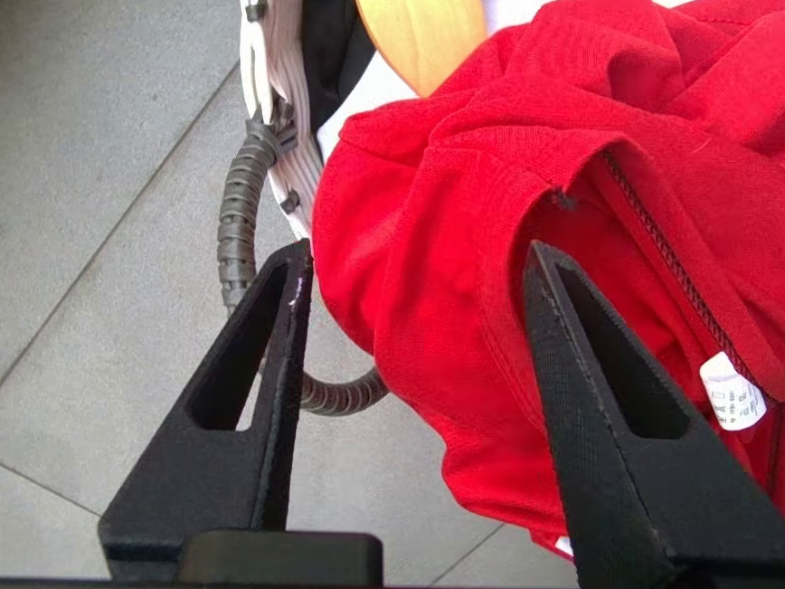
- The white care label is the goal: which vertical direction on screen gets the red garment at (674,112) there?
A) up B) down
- B
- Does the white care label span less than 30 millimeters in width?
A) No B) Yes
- B
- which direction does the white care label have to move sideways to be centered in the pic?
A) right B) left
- B
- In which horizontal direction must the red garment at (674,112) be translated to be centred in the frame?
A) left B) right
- A
